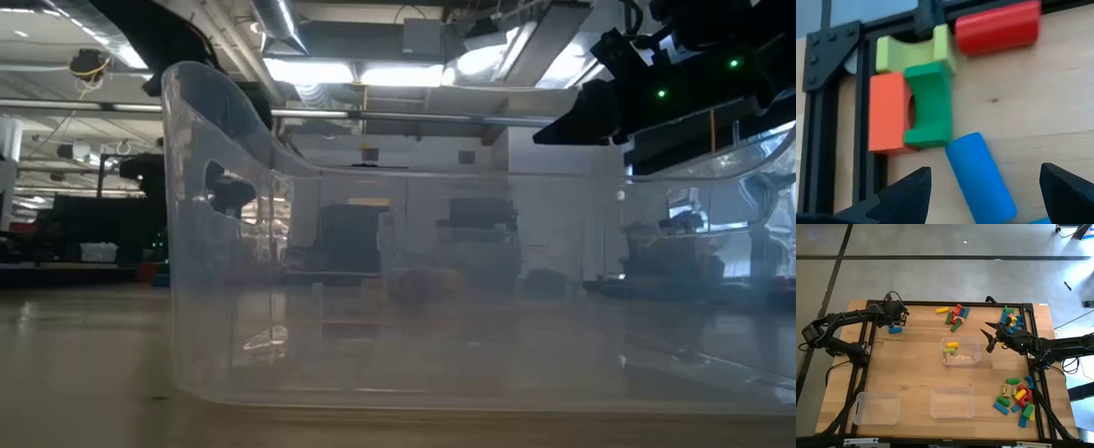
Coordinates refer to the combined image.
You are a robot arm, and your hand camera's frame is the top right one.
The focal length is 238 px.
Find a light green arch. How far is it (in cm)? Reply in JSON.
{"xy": [914, 51], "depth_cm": 19.9}
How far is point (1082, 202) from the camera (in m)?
0.073
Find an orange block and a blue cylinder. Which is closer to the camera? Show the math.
Orange block: pixel (887, 110), depth ≈ 18.7 cm
Blue cylinder: pixel (980, 180), depth ≈ 16.1 cm
Compare the depths: 16.1 < 18.7
Closer to the camera: blue cylinder
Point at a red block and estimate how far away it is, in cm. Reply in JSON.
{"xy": [997, 26], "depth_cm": 17.9}
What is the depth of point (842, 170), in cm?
22.0
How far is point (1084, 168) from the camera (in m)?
0.170
